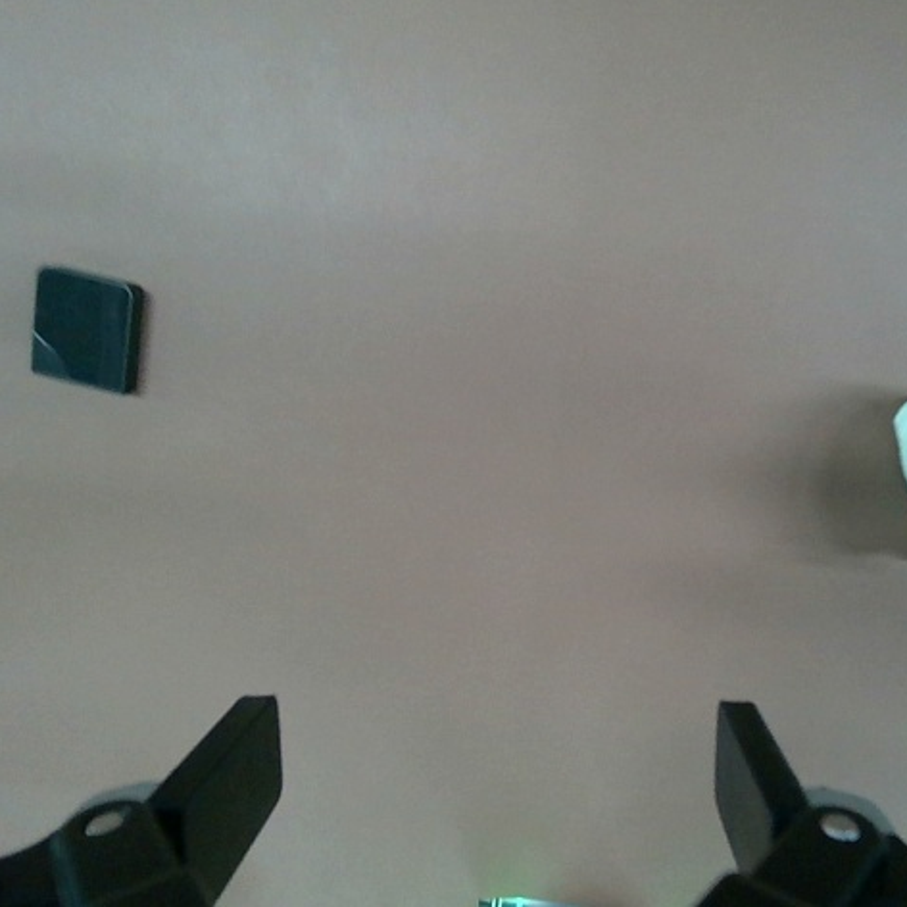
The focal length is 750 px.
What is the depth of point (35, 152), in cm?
53.6
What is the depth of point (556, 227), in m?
0.536
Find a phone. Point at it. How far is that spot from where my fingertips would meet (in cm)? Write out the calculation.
Where the fingertips would meet: at (505, 719), depth ≈ 16.4 cm
Phone: at (87, 329), depth ≈ 54.9 cm
Ahead = object depth - fingertip depth = 54.9 - 16.4 = 38.5 cm
Right of the fingertips ≈ -33.7 cm
Down from the fingertips ≈ -14.9 cm
Straight-line distance = √(ahead² + right² + down²) = √(38.5² + (-33.7)² + (-14.9)²) = 53.3 cm
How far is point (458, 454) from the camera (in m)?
0.576
